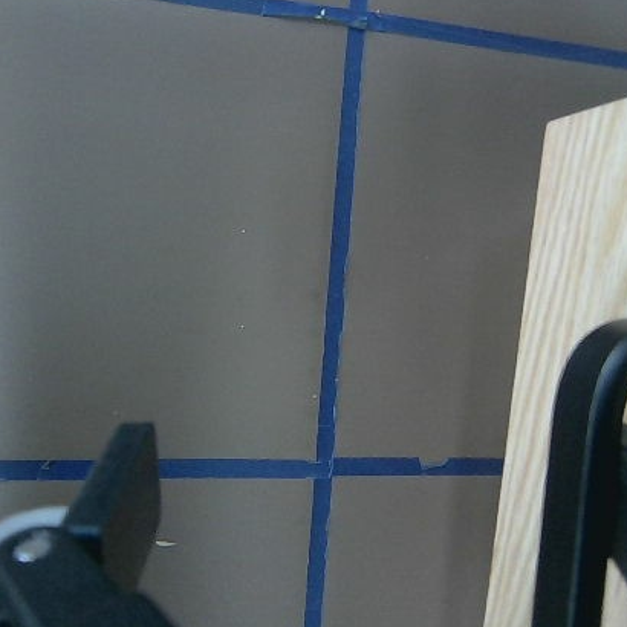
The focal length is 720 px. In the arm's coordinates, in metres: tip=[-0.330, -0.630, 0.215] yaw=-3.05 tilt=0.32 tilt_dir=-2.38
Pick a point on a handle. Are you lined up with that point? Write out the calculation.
Handle: at (597, 442)
Going straight down, the gripper lands at: (245, 344)
Gap right in the picture ≈ 0.034 m
Gap up in the picture ≈ 0.006 m, ignoring height (the point only appears below the landing spot because of the viewpoint)
Picture right, in the arm's axes = (cos(yaw), sin(yaw)) = (cos(-3.05), sin(-3.05)) = (-0.996, -0.091)
Picture up, in the arm's axes = (-sin(yaw), cos(yaw)) = (0.091, -0.996)
Move = gap right * picture right + gap up * picture up = 0.034 * (-0.996, -0.091) + 0.006 * (0.091, -0.996) = (-0.033, -0.009) m
Goal = tip + move = (-0.330, -0.630) + (-0.033, -0.009) = (-0.363, -0.639) m
Length of the move = sqrt((-0.033)^2 + (-0.009)^2) = 0.034 m
Lined up (within 0.02 m)? 0.034 >= 0.02, so no
